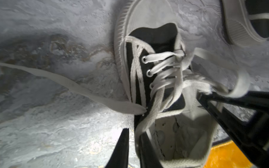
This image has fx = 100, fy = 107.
In the actual world, point [131, 97] is how far from the shoe seen at [148, 71], in centimeters? Return JSON. Answer: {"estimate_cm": 4.0}
In the actual world, point [186, 0] is how far from point [22, 42], in centimeters? Return JSON. Answer: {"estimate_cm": 26.3}
In the actual world, point [134, 158] is how far from point [248, 17], in centimeters? Return JSON. Answer: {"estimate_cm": 31.5}
In the actual world, point [104, 132] is how far from point [178, 11], in centimeters? Return JSON. Answer: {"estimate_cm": 23.1}
What's the z-distance of the shoe seen at [148, 71] from the camera, in centimeters? Return JSON. Answer: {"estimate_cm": 13.0}
How far away does point [104, 132] sit from the point where this was shot, in centimeters? Return JSON. Answer: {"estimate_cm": 14.5}
Could you check if point [131, 97] is closer to the camera than 8.8cm? Return JSON. Answer: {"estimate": false}
